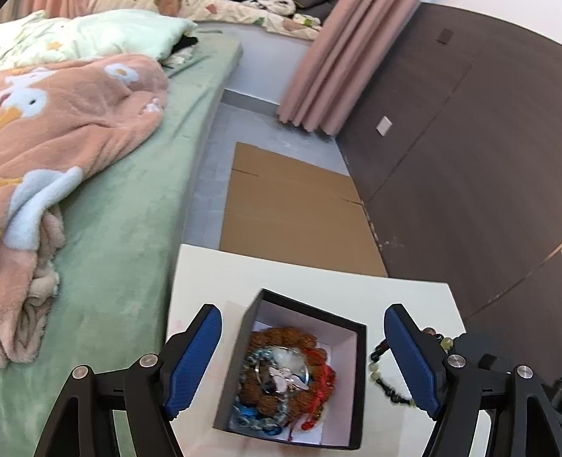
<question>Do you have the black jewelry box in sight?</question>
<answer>yes</answer>
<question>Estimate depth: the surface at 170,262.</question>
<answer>Close to 0.268 m.</answer>
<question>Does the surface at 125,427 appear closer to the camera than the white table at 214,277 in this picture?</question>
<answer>yes</answer>
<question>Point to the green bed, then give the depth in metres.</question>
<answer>99,239, 0.231 m</answer>
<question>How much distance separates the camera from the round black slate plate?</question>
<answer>This image doesn't seem to have a round black slate plate in it.</answer>
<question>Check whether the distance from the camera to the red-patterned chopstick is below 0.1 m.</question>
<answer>I can't tell, because I don't see any red-patterned chopstick.</answer>
